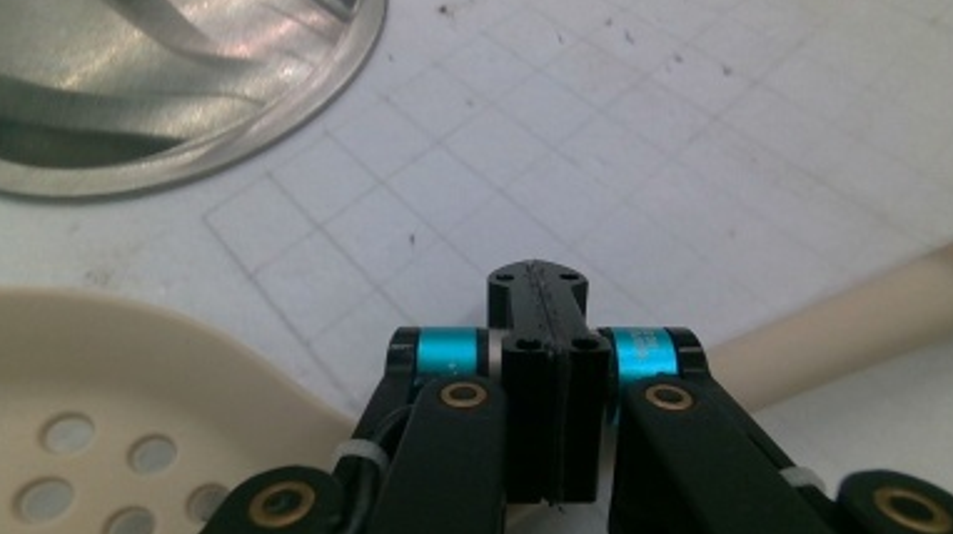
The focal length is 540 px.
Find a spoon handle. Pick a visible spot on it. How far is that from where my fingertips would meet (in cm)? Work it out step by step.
Where the fingertips would meet: pixel (525, 320), depth: about 11.4 cm
Spoon handle: pixel (849, 323), depth: about 11.2 cm
Ahead = object depth - fingertip depth = 11.2 - 11.4 = -0.2 cm
Right of the fingertips: about 6.8 cm
Down from the fingertips: about 0.1 cm
Straight-line distance = sqrt(ahead^2 + right^2 + down^2) = sqrt((-0.2)^2 + 6.8^2 + 0.1^2) = 6.8 cm
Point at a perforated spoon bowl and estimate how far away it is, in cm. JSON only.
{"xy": [101, 398], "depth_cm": 9.7}
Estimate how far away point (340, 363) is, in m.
0.116
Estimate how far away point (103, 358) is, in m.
0.099
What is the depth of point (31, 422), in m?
0.095
